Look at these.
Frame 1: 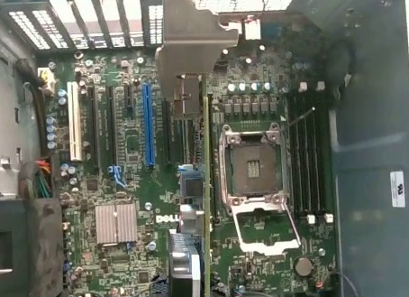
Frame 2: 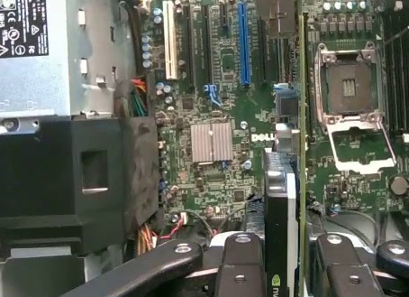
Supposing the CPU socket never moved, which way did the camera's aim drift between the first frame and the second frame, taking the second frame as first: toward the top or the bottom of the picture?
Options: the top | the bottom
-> the top
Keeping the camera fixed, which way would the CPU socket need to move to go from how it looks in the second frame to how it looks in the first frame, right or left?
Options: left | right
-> left
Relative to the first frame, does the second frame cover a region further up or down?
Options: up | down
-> down
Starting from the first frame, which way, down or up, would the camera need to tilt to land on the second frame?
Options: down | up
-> down
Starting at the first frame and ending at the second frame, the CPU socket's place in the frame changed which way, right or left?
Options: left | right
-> right
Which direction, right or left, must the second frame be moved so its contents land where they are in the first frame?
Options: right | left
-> left
